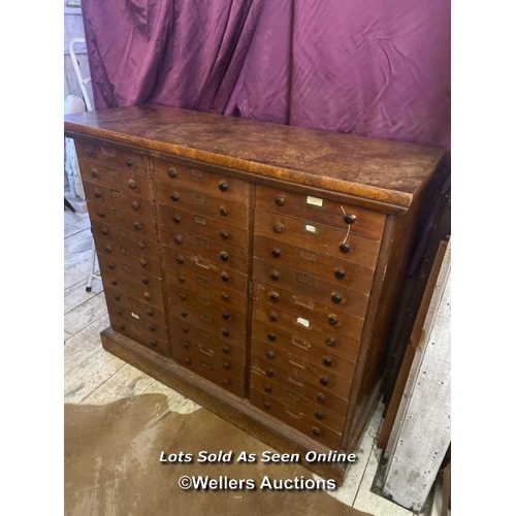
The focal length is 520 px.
Prompt: Guess how far the vertical divider between drawers @ column 251, row 280 is from the lens. (in m) A rough figure will do. Use a full sentence.
Response: The estimated depth of the vertical divider between drawers @ column 251, row 280 from the camera is 1.7 meters.

Prompt: distance camera the cabinet plinth base @ column 222, row 404
(in m) A rough figure will do. Use a full sentence.
Response: The depth of the cabinet plinth base @ column 222, row 404 is 2.0 meters.

Prompt: Compute the depth of the weathered wooden board @ column 424, row 407 in camera coordinates. (in m) A rough figure will do. Use a full sentence.
Response: The camera is separated from the weathered wooden board @ column 424, row 407 by 1.6 meters.

